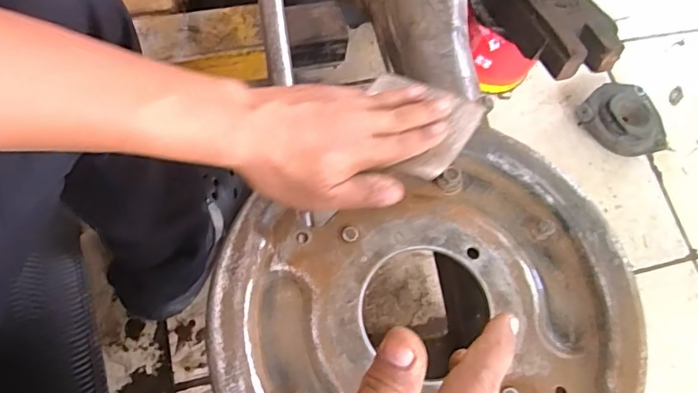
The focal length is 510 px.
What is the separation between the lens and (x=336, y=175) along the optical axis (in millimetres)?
344

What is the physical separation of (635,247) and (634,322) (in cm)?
49.8

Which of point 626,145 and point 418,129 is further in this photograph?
point 626,145

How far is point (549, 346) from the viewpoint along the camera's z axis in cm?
36.2

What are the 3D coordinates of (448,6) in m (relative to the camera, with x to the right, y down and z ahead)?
(0.093, -0.177, 0.477)

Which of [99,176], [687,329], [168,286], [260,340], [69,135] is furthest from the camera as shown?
[687,329]

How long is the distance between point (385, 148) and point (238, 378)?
0.189 m

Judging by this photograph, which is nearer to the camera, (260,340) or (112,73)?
(112,73)

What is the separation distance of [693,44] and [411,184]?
2.600 ft

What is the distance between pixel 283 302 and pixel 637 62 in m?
0.813

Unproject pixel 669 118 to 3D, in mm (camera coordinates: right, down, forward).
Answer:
(540, -131, 858)

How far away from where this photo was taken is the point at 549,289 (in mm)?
380

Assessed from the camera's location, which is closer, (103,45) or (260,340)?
(103,45)

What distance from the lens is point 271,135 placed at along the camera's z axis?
1.066 feet

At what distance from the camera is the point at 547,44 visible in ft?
2.103

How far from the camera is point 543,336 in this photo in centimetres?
36.4

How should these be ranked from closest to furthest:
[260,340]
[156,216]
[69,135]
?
[69,135]
[260,340]
[156,216]

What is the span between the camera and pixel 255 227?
0.375m

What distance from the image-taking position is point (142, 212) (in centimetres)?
52.2

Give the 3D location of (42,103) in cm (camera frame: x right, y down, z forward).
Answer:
(-15.7, -4.8, 26.1)

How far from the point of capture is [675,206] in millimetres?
811

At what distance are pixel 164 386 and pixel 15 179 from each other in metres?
0.419
